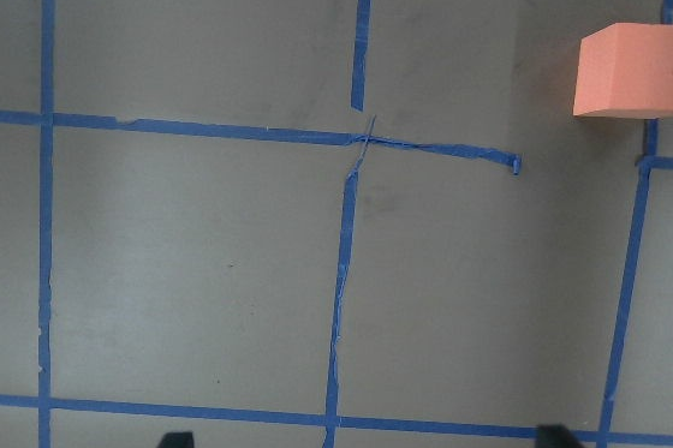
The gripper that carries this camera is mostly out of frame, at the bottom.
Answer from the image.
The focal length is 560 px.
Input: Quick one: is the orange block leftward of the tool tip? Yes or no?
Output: No
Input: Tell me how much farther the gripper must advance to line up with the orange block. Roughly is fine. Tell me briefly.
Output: About 9 in, forward only.
